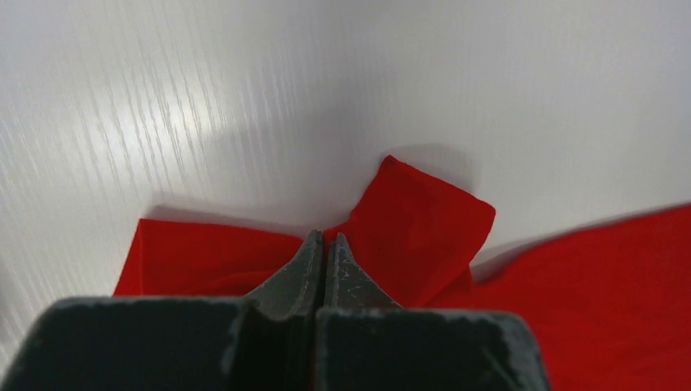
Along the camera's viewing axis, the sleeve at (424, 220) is 0.17m out.
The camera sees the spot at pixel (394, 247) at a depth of 0.17m.
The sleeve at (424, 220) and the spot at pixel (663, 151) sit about 0.16m from each other.
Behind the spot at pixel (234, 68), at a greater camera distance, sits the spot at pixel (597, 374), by 0.11m.
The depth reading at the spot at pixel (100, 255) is 0.15m.
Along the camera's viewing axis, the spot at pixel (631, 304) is 0.24m out.
